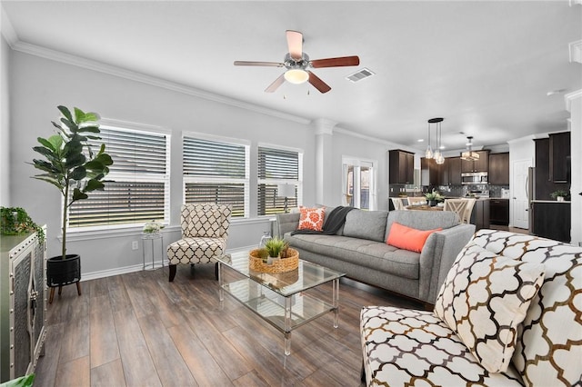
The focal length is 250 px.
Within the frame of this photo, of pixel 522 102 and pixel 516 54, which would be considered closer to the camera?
pixel 516 54

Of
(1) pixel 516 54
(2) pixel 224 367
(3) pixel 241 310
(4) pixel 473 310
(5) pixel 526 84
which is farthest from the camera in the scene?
(5) pixel 526 84

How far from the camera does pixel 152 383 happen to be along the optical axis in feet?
4.90

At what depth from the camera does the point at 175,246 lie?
309cm

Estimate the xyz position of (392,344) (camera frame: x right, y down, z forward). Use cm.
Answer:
(45, 67, 112)

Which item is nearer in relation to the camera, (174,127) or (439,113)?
(174,127)

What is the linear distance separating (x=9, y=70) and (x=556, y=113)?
863 centimetres

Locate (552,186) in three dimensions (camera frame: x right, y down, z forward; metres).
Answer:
(6.08, -0.16, 5.85)

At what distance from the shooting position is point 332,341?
191 cm

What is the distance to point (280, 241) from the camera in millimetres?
2391

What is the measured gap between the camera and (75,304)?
98.3 inches

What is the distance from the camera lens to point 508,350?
923 mm

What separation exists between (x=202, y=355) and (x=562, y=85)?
18.9ft

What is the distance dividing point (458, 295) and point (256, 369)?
1274mm

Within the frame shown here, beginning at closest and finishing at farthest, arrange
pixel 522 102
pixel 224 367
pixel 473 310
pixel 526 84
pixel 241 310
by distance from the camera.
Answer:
pixel 473 310
pixel 224 367
pixel 241 310
pixel 526 84
pixel 522 102

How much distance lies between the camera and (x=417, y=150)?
9172 millimetres

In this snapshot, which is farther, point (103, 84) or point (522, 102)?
point (522, 102)

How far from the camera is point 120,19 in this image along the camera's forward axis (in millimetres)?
2371

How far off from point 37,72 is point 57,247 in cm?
205

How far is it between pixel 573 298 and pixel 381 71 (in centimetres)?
317

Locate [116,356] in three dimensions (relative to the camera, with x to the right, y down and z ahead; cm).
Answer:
(-121, 113, 174)

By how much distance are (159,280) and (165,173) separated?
5.13 feet

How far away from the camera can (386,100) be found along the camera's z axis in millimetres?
4391
